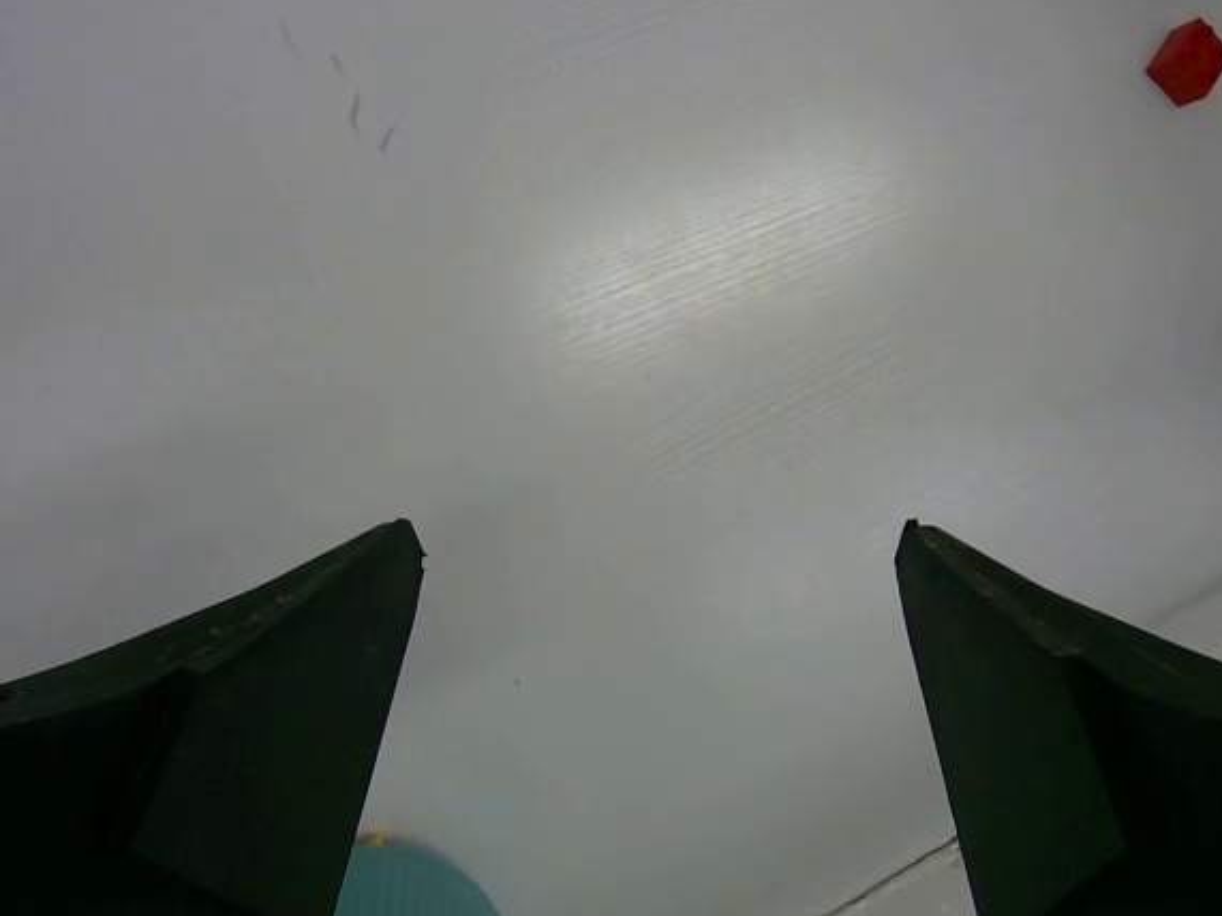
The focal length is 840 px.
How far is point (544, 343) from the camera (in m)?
0.398
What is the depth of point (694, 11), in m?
0.404
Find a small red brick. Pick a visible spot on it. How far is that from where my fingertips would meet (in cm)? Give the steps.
Where the fingertips would meet: pixel (654, 542), depth ≈ 14.9 cm
Small red brick: pixel (1190, 60), depth ≈ 46.6 cm
Forward = object depth − fingertip depth = 46.6 − 14.9 = 31.7 cm
Right of the fingertips ≈ 28.6 cm
Down from the fingertips ≈ -23.0 cm
Straight-line distance = √(forward² + right² + down²) = √(31.7² + 28.6² + (-23.0)²) = 48.5 cm
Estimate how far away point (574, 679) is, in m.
0.416
